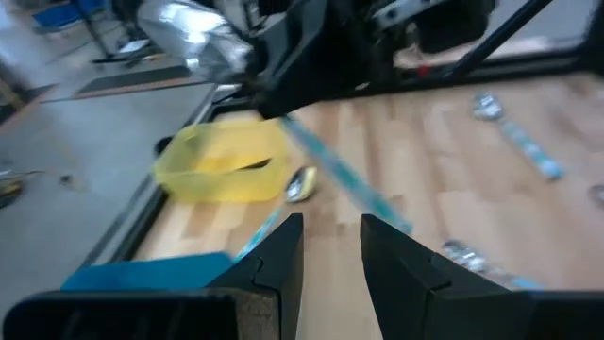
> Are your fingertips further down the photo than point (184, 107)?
Yes.
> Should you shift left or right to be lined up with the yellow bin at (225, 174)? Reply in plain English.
From what I can see, left.
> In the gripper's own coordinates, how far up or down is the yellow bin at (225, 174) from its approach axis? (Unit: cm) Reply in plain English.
It's 8.9 centimetres down in the gripper's frame.
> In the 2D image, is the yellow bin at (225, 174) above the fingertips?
Yes.
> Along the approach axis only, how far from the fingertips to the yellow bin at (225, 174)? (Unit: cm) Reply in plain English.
29.5 centimetres or so.
